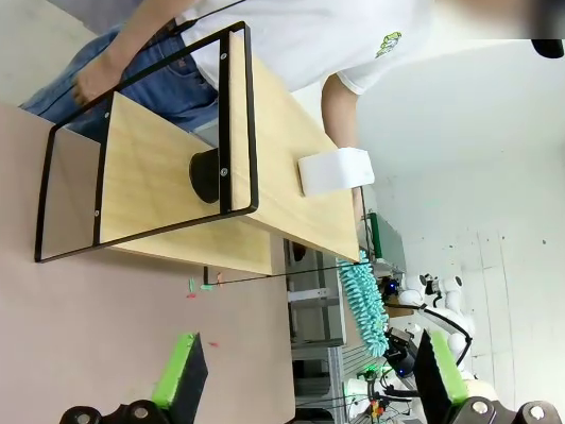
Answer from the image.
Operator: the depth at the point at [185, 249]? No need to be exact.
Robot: 53 cm.
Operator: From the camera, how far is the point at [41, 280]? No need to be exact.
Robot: 47 cm.
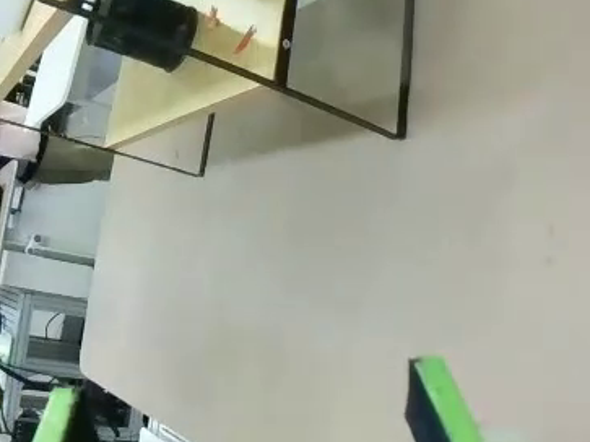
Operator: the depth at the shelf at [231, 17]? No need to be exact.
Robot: 54 cm.
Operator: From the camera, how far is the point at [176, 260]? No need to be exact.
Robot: 89 cm.
